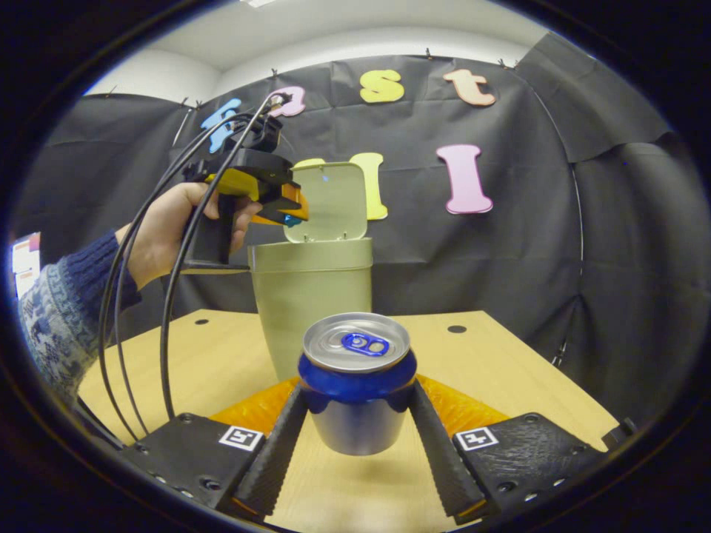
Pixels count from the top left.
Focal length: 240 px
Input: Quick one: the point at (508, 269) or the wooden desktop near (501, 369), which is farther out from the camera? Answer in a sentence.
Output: Depth comparison of the wooden desktop near (501, 369) and the point at (508, 269): the farther is the point at (508, 269).
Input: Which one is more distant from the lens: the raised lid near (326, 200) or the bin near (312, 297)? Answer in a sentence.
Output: Of the pair the raised lid near (326, 200) and the bin near (312, 297), the one farther out is the raised lid.
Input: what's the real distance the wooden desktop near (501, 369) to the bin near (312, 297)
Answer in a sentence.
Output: Measured in 3D, the distance from the wooden desktop near (501, 369) to the bin near (312, 297) is 41.7 centimetres.
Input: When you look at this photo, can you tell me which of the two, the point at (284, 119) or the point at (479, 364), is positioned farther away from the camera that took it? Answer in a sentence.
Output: Given the point at (284, 119) and the point at (479, 364), the farther one from the lens is the point at (284, 119).
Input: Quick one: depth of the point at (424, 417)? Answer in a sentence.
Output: The camera is separated from the point at (424, 417) by 8.5 centimetres.
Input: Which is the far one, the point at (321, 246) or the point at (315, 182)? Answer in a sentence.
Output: Looking at the point at (321, 246) and the point at (315, 182), the one further back is the point at (315, 182).
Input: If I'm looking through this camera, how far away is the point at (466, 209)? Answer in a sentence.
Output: The point at (466, 209) is at a depth of 71.5 centimetres.
